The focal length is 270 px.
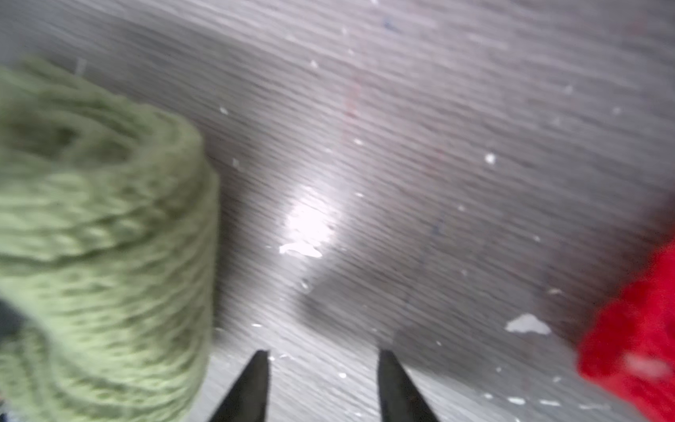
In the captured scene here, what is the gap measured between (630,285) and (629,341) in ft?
0.041

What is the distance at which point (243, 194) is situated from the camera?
0.099m

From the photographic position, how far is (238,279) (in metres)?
0.113

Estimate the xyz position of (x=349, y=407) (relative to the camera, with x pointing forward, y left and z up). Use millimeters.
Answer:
(115, -5, -79)

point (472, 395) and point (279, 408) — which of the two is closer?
point (472, 395)

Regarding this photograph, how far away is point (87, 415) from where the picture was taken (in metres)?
0.086

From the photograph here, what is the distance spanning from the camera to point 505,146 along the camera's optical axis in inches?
2.69

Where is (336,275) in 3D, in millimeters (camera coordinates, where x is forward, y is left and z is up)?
(96, 1, -22)

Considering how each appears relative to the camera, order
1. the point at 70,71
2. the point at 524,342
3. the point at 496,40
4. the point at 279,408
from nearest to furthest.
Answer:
the point at 496,40 < the point at 524,342 < the point at 70,71 < the point at 279,408

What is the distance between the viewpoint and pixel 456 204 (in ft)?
0.250

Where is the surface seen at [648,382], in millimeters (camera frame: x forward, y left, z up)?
(66, -75, -39)

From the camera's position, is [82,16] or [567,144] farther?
[82,16]

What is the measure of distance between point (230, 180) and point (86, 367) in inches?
2.71

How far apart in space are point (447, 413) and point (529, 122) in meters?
0.069

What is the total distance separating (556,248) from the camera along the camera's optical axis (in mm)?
72

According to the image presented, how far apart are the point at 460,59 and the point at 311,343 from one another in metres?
0.105

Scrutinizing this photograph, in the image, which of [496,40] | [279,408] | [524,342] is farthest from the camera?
[279,408]

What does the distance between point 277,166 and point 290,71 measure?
0.028 metres

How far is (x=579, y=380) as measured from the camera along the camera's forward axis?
0.081m

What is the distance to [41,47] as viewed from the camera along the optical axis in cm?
10.8

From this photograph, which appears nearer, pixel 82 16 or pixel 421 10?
pixel 421 10

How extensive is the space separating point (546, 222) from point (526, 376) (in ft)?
0.160

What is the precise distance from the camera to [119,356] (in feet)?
0.255
